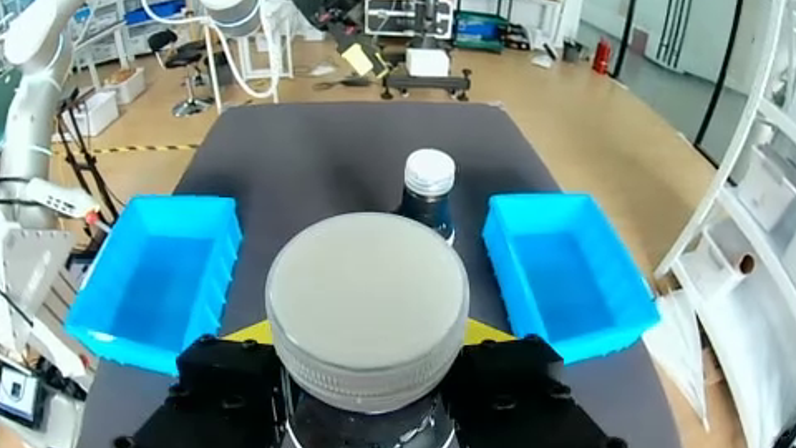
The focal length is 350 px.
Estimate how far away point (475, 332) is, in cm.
9.7
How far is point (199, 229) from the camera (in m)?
0.433
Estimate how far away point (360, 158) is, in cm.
62.6
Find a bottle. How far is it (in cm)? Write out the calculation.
Pixel: (428, 168)
Edge pixels: (404, 195), (448, 196)
Size in the image = sqrt((448 - 404)**2 + (196 - 195)**2) = 44 px
True size ~ 3.6 cm
Depth = focal length * true size / size in the image = 350 * 3.6 / 44 = 28.6 cm
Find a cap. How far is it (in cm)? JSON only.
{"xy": [365, 289], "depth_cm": 6.9}
